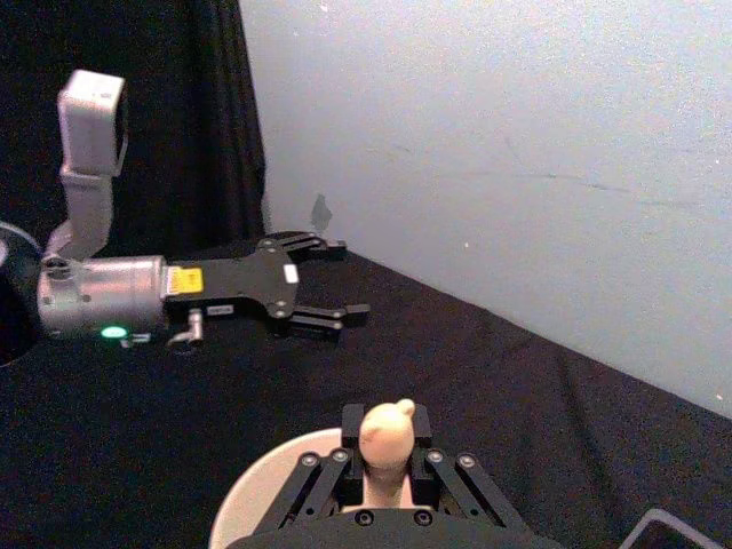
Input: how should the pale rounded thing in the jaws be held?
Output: grip it gently but firmly from both sides so it doesn't slip or get squashed.
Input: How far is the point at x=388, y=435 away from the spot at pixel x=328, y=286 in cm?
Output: 51.7 centimeters
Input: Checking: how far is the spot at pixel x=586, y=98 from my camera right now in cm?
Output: 41.1 centimeters
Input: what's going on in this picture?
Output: a gripper holds a pale, rounded object above a light-coloured round item on black cloth, with another robot arm off to the left and a pale wall behind.
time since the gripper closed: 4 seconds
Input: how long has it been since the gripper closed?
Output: it's been 4 seconds since the gripper closed.
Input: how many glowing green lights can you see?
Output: just one
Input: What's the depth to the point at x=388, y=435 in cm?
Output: 13.8 centimeters
